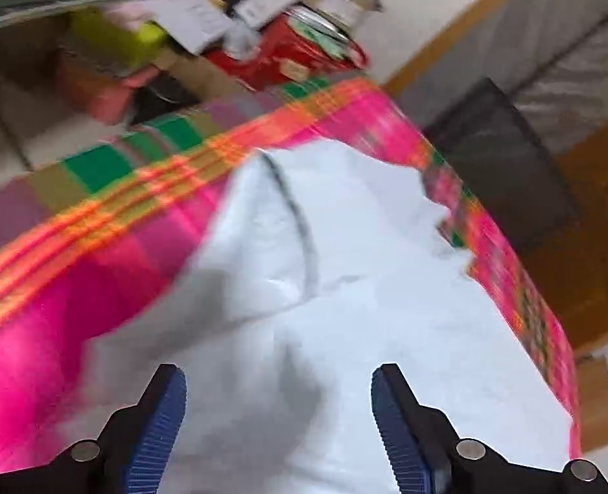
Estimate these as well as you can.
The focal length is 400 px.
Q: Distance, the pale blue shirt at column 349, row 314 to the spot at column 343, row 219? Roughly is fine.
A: 9 cm
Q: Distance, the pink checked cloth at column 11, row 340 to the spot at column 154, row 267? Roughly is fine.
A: 8 cm
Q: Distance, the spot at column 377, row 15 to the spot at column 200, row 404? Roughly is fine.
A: 133 cm
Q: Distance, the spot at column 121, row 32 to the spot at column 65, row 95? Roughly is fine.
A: 30 cm
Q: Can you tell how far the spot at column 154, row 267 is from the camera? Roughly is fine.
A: 19 cm
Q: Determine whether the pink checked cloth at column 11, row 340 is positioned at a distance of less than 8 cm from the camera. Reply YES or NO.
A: NO
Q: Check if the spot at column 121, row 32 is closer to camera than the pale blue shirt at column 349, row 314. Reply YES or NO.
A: NO
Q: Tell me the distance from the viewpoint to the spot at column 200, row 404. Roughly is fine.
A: 16 cm
